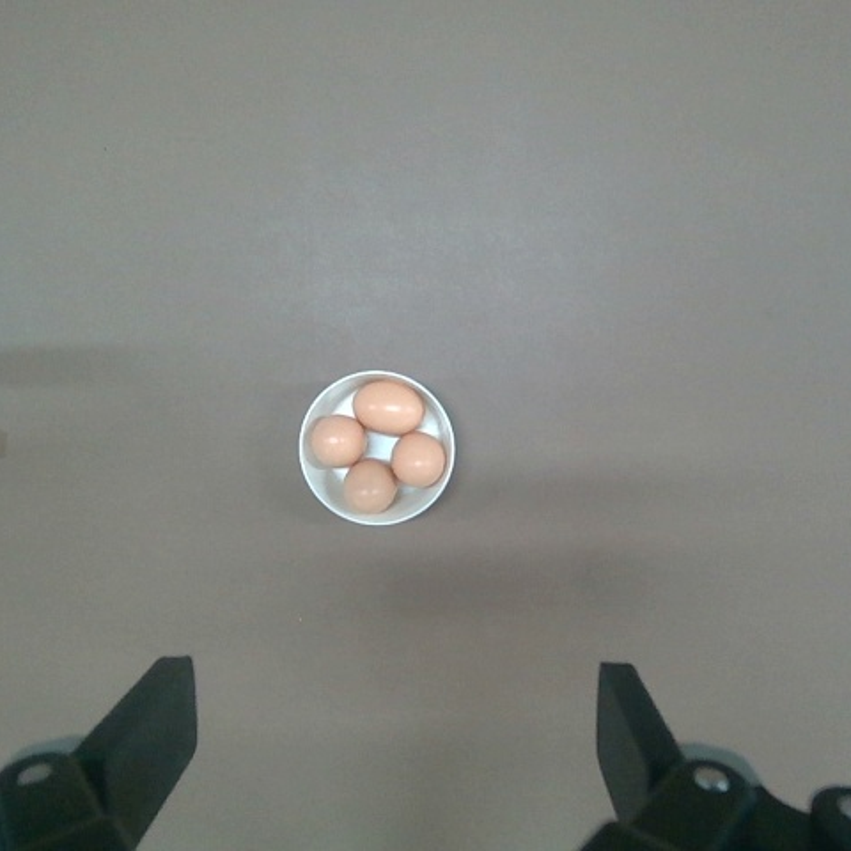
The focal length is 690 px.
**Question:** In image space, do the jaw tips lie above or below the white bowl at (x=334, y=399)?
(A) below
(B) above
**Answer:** A

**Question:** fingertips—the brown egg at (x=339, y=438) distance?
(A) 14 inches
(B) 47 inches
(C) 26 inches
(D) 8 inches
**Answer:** A

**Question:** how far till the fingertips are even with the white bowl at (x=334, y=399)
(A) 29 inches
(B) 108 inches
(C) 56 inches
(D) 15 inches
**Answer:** D

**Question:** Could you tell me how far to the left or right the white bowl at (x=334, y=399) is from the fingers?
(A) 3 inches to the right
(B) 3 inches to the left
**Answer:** B

